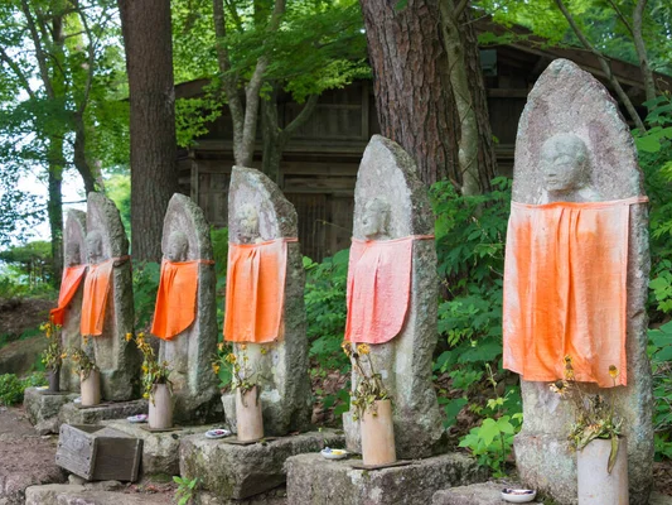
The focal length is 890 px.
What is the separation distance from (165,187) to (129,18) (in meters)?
2.09

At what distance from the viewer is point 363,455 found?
4.46m

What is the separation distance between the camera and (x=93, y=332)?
7.24m

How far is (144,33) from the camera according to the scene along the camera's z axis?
10538 mm

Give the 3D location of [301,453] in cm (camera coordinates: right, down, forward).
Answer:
(-19, 115, 510)

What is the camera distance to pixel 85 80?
1574cm

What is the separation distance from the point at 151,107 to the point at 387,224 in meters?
6.36

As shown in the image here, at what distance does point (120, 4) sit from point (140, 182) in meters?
2.25

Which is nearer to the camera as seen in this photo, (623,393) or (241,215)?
(623,393)

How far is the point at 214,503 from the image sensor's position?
5.20 m

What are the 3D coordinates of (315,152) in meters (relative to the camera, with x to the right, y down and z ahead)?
(-0.33, -1.64, 14.60)

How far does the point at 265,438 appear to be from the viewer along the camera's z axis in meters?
5.35

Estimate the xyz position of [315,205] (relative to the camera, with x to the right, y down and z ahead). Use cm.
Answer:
(-34, -79, 1494)

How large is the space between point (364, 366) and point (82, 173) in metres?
10.5

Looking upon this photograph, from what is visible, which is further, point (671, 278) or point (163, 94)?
point (163, 94)

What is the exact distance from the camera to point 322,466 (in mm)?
4532

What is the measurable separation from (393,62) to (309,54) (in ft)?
15.8

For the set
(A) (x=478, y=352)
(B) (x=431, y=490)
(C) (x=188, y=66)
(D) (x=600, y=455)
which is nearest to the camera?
(D) (x=600, y=455)

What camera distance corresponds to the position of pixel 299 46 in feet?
37.8

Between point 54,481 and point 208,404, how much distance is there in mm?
1180

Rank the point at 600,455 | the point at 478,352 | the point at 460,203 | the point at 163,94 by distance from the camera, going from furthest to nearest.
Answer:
the point at 163,94 → the point at 460,203 → the point at 478,352 → the point at 600,455

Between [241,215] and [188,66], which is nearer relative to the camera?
[241,215]

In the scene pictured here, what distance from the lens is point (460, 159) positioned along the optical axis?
21.9ft
